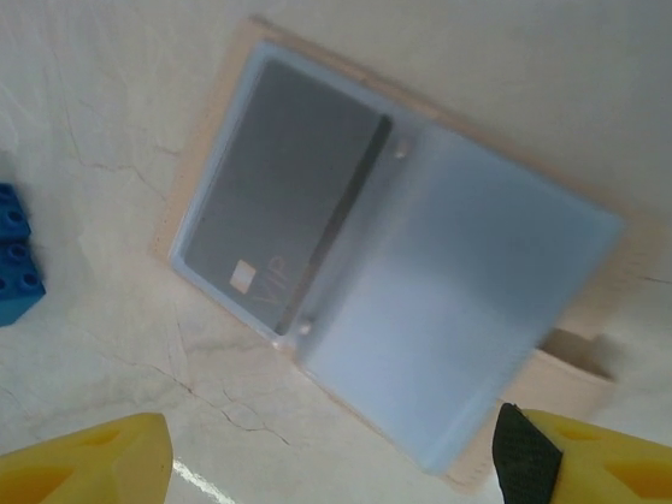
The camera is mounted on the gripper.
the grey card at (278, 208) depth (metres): 0.170
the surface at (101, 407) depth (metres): 0.233
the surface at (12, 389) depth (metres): 0.264
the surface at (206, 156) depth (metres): 0.192
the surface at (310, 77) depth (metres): 0.164
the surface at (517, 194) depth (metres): 0.137
